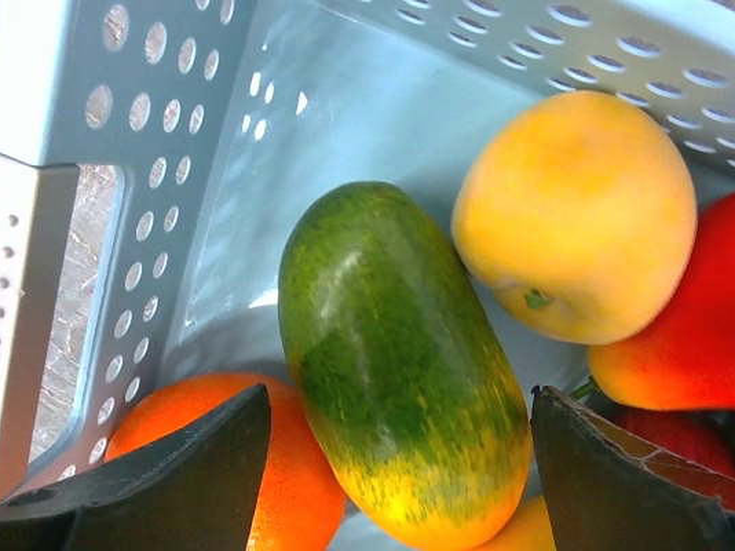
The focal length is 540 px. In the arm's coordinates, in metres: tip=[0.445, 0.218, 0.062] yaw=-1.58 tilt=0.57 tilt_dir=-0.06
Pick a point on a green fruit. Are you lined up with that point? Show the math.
Green fruit: pixel (401, 371)
Going straight down, the gripper lands at: (399, 393)
Offset right in the picture: about 0.000 m
Offset up in the picture: about 0.011 m
Picture right, in the arm's axes = (cos(yaw), sin(yaw)) = (cos(-1.58), sin(-1.58)) = (-0.009, -1.000)
Picture up, in the arm's axes = (-sin(yaw), cos(yaw)) = (1.000, -0.009)
Move = offset right * picture right + offset up * picture up = 0.000 * (-0.009, -1.000) + 0.011 * (1.000, -0.009) = (0.011, 0.000) m
Target = tip + move = (0.445, 0.218) + (0.011, 0.000) = (0.456, 0.218) m
Length of the move = sqrt(0.011^2 + 0.000^2) = 0.011 m
Lined up (within 0.02 m)? 0.011 < 0.02, so yes
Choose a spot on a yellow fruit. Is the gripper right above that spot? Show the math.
Yellow fruit: pixel (576, 214)
Going straight down, the gripper lands at: (399, 393)
Offset right in the picture: about 0.041 m
Offset up in the picture: about 0.050 m
Picture right, in the arm's axes = (cos(yaw), sin(yaw)) = (cos(-1.58), sin(-1.58)) = (-0.009, -1.000)
Picture up, in the arm's axes = (-sin(yaw), cos(yaw)) = (1.000, -0.009)
Move = offset right * picture right + offset up * picture up = 0.041 * (-0.009, -1.000) + 0.050 * (1.000, -0.009) = (0.050, -0.041) m
Target = tip + move = (0.445, 0.218) + (0.050, -0.041) = (0.495, 0.177) m
Length of the move = sqrt(0.050^2 + (-0.041)^2) = 0.065 m
Lined up (within 0.02 m)? 0.065 >= 0.02, so no
